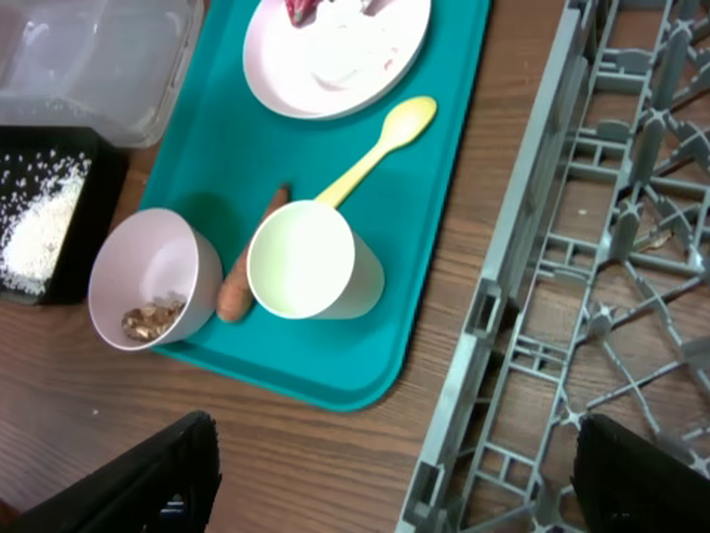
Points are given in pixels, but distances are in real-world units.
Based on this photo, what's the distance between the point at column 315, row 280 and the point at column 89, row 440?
12.2 in
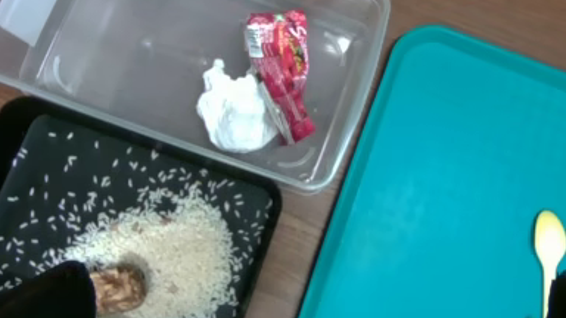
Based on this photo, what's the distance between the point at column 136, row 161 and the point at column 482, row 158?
13.8 in
